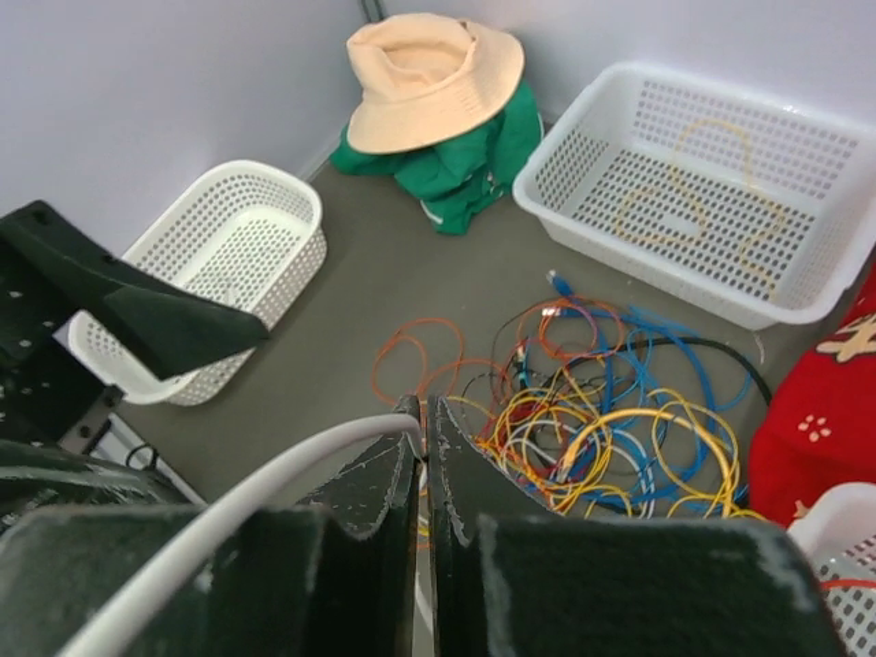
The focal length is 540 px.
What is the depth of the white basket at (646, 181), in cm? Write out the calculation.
Actual size ≈ 25.9 cm
Edge pixels: (670, 293), (732, 88)
Size in pixels = √((732 - 670)² + (293 - 88)²) = 214 px
Distance = focal length · actual size / size in pixels = 540 · 25.9 / 214 = 65.4 cm
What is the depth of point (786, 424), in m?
0.50
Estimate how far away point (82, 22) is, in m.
0.59
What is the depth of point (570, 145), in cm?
67.4
